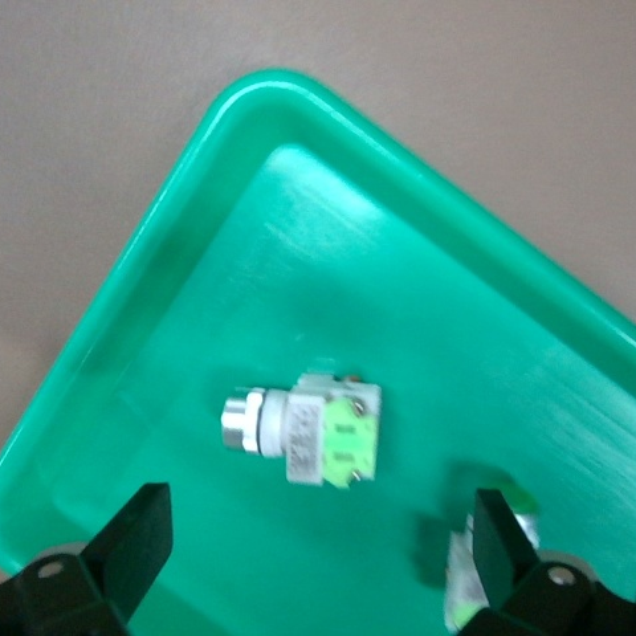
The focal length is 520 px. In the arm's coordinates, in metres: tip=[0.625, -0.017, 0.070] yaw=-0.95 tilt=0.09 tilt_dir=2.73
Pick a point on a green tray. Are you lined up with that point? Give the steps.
Green tray: pixel (300, 245)
Going straight down, the gripper lands at: (336, 470)
Gap right in the image ≈ -0.016 m
Gap up in the image ≈ 0.088 m
Image right, in the arm's axes = (cos(yaw), sin(yaw)) = (cos(-0.95), sin(-0.95)) = (0.582, -0.813)
Image up, in the arm's axes = (-sin(yaw), cos(yaw)) = (0.813, 0.582)
Move = gap right * image right + gap up * image up = -0.016 * (0.582, -0.813) + 0.088 * (0.813, 0.582) = (0.062, 0.064) m
Goal = tip + move = (0.625, -0.017) + (0.062, 0.064) = (0.687, 0.047) m
Length of the move = sqrt(0.062^2 + 0.064^2) = 0.089 m
Lined up (within 0.02 m)? 0.089 >= 0.02, so no
